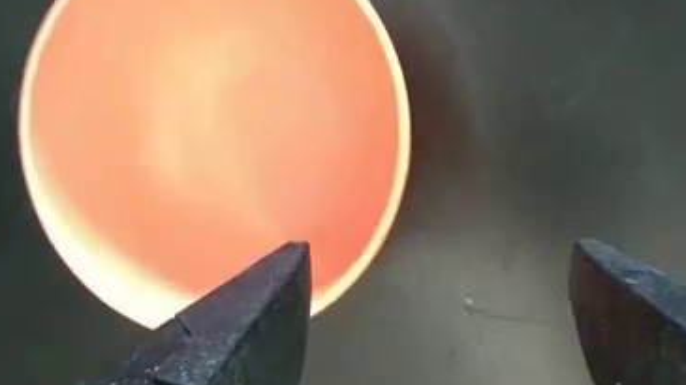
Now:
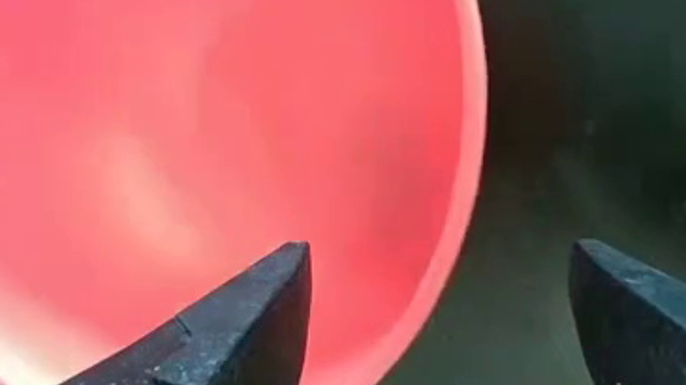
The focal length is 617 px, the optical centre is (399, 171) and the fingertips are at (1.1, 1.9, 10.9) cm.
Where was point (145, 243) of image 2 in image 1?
[179, 197]
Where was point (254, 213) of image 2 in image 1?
[255, 183]
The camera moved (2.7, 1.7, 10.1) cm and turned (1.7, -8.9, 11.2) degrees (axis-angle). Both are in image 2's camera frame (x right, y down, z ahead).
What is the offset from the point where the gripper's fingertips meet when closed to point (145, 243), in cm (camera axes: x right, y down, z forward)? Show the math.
Same point in image 1: (179, 197)
Lens distortion: small
With the camera's turn undone = (179, 197) rotated by (-1.7, 8.9, -11.2) degrees = (292, 245)
Shift in x = 292 - 145 = 147 px
Pixels from centre = 292 - 399 = -107 px
Depth = (focal length * move right - pixels from centre * move ahead) / shift = (617 * 2.7 - (-107) * 10.1) / 147 = (1665.9 - (-1080.7)) / 147 = 2746.6 / 147 = 18.7 cm
Right of the camera = (x - centre x) * depth / focal length = (145 - 399) * 18.7 / 617 = -7.7 cm
Down from the camera = (y - centre y) * depth / focal length = (243 - 171) * 18.7 / 617 = 2.2 cm
From the fingertips = (right, down, depth) - fingertips = (-7.7, 2.2, 18.7) - (1.1, 1.9, 10.9) = (-8.8, 0.3, 7.8) cm
Between the fingers? no
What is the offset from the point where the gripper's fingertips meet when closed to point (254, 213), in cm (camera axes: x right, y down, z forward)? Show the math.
Same point in image 1: (255, 183)
Lens distortion: small
With the camera's turn undone = (255, 183) rotated by (-1.7, 8.9, -11.2) degrees = (359, 219)
Shift in x = 359 - 254 = 105 px
Pixels from centre = 359 - 399 = -40 px
Depth = (focal length * move right - pixels from centre * move ahead) / shift = (617 * 2.7 - (-40) * 10.1) / 105 = (1665.9 - (-404)) / 105 = 2069.9 / 105 = 19.7 cm
Right of the camera = (x - centre x) * depth / focal length = (254 - 399) * 19.7 / 617 = -4.6 cm
Down from the camera = (y - centre y) * depth / focal length = (213 - 171) * 19.7 / 617 = 1.3 cm
From the fingertips = (right, down, depth) - fingertips = (-4.6, 1.3, 19.7) - (1.1, 1.9, 10.9) = (-5.7, -0.6, 8.8) cm
Between the fingers? no
